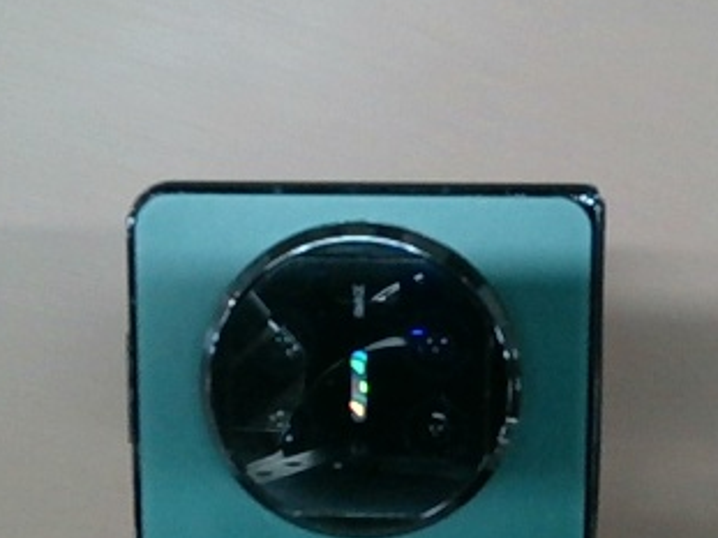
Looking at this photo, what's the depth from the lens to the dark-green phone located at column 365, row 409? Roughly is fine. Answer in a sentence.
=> The distance from the camera to the dark-green phone located at column 365, row 409 is 130 millimetres.
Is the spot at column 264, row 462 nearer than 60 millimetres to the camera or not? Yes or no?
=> No
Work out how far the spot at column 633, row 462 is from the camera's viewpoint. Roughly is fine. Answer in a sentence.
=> Looking through the camera, the spot at column 633, row 462 is about 211 millimetres away.
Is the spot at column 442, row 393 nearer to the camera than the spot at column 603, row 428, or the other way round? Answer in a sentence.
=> Comparing how far the spot at column 603, row 428 and the spot at column 442, row 393 are from the camera, the nearer is the spot at column 442, row 393.
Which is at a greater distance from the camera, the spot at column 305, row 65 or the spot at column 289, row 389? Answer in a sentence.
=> Out of the spot at column 305, row 65 and the spot at column 289, row 389, the one further from the camera is the spot at column 305, row 65.
